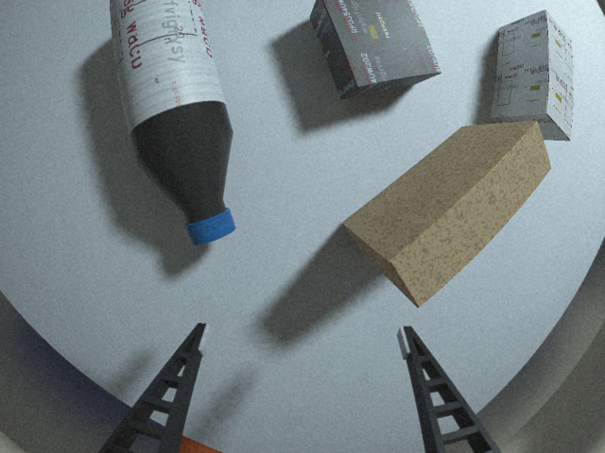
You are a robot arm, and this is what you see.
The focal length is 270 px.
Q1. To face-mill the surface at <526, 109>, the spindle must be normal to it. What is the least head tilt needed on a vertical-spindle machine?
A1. 90°.

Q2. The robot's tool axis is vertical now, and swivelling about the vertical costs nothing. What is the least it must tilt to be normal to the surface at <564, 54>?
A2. 0°.

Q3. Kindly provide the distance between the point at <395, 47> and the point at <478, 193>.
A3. 4.2 inches.

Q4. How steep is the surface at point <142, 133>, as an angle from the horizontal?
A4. 26°.

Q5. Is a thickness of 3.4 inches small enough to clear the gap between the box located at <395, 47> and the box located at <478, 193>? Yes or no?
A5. No.

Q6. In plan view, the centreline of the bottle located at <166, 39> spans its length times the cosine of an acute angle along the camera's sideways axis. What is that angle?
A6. 74°.

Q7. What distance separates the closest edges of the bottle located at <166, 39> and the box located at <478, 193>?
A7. 3.0 inches.

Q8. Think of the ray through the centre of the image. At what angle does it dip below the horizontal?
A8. 74°.

